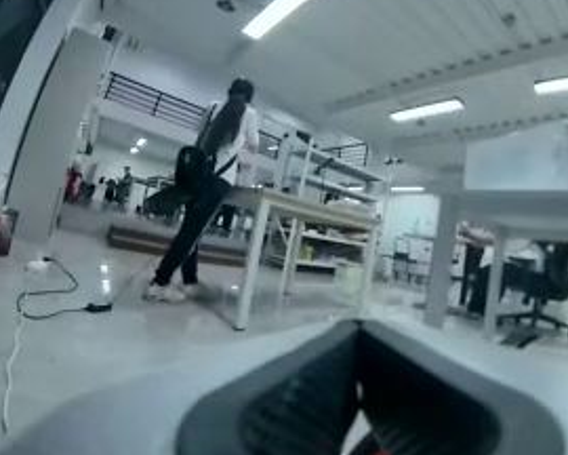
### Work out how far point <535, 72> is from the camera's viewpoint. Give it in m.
2.61

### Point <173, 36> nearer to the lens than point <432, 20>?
No

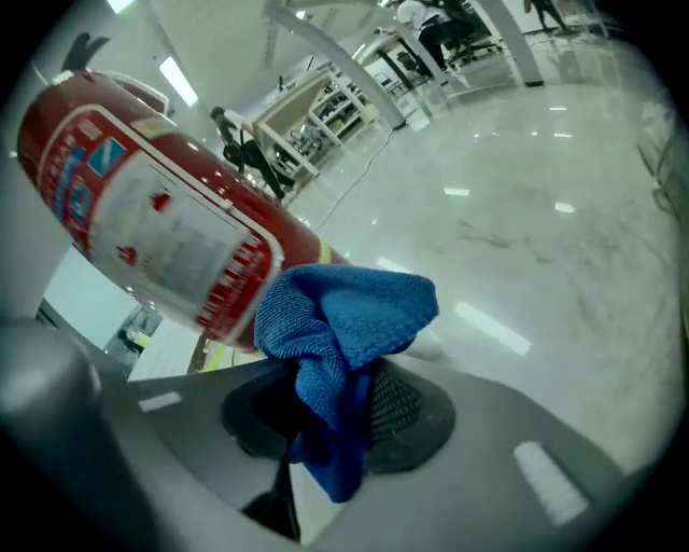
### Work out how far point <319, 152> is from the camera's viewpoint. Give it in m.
3.15

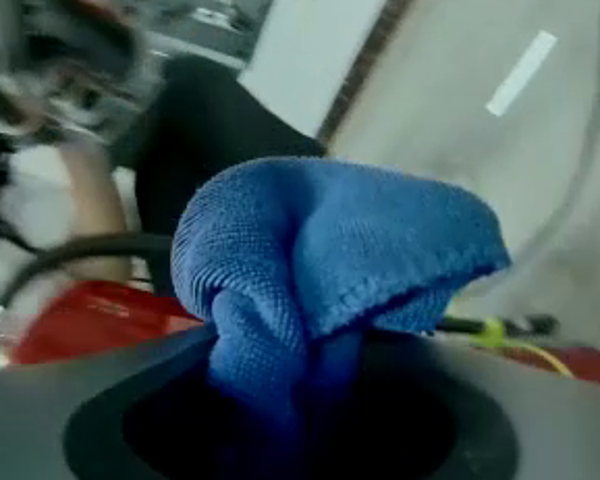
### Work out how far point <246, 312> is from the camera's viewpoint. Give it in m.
0.08

